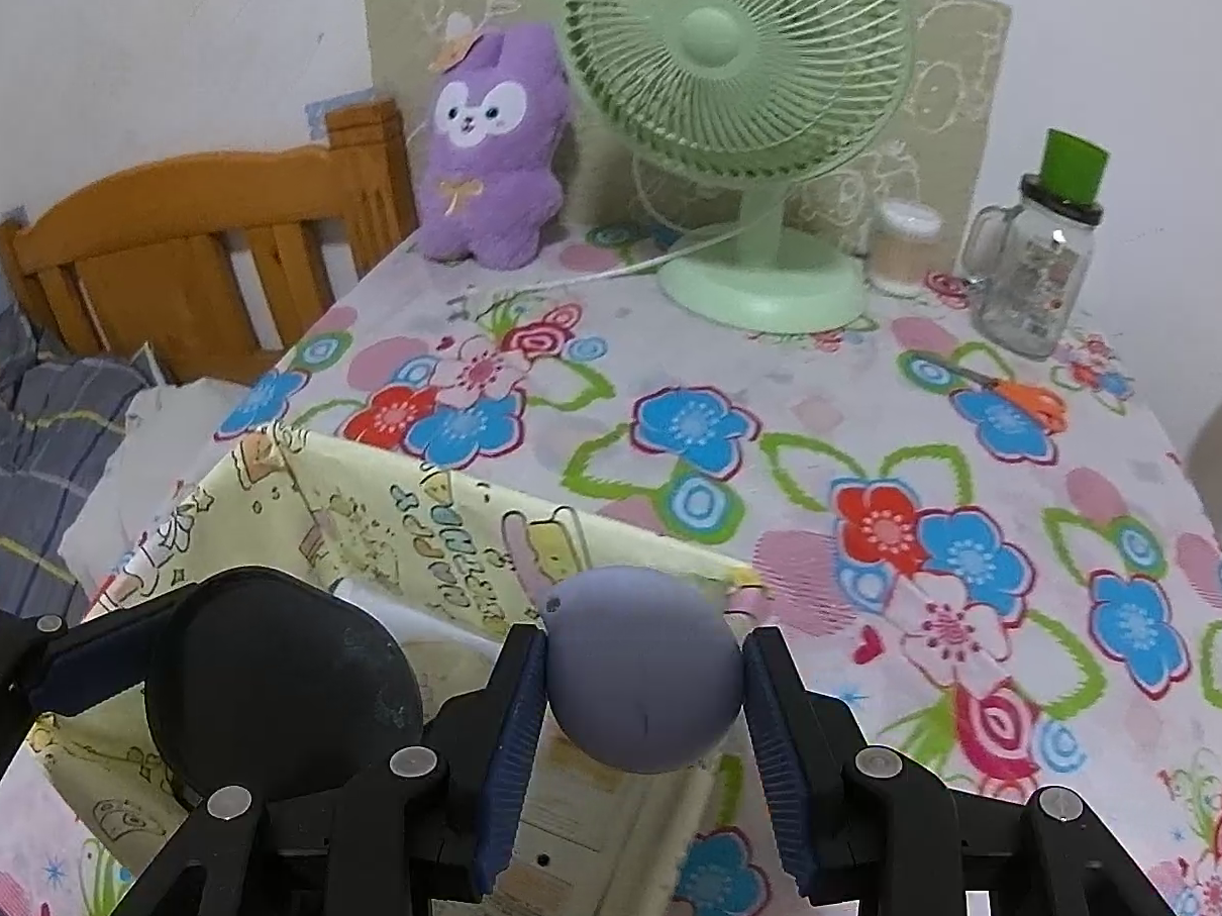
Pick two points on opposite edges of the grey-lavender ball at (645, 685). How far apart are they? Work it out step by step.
Real size ≈ 4.2 cm
Opposite edges: (633, 567), (655, 774)
Apparent size = √((655 - 633)² + (774 - 567)²) = 208 px
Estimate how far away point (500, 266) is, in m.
0.502
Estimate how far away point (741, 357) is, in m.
0.414
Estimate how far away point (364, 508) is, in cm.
21.1
